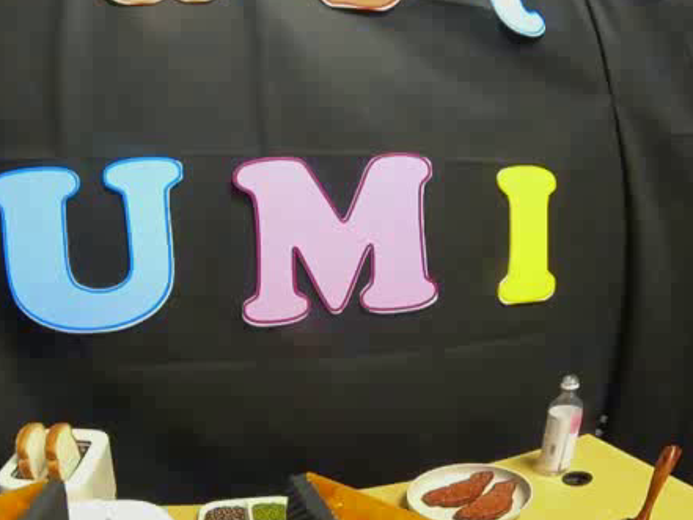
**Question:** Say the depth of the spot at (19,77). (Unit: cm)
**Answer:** About 65.0 centimetres

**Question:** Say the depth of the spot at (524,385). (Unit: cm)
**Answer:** About 93.0 centimetres

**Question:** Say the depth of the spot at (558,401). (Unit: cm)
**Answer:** About 79.8 centimetres

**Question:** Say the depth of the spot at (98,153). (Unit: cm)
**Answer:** About 70.3 centimetres

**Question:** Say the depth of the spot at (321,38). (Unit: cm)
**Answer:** About 80.9 centimetres

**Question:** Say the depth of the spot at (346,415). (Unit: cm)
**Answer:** About 85.2 centimetres

